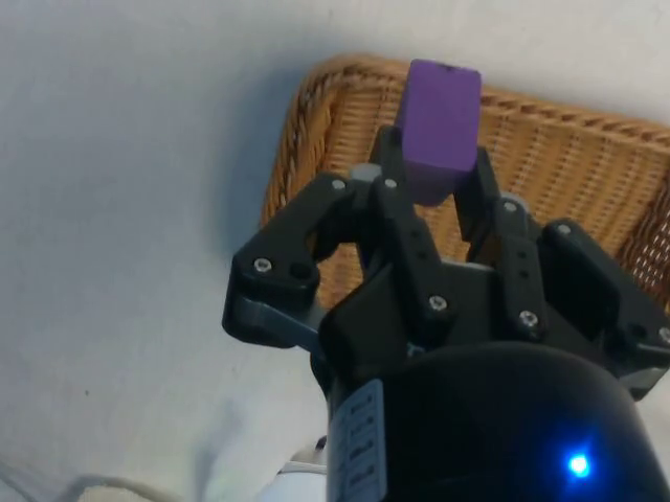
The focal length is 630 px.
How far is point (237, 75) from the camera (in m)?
0.392
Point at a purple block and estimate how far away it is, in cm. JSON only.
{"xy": [438, 115], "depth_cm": 21.7}
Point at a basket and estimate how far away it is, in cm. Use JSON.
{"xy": [594, 167], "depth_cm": 43.3}
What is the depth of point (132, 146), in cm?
41.8
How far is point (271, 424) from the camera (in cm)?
60.3
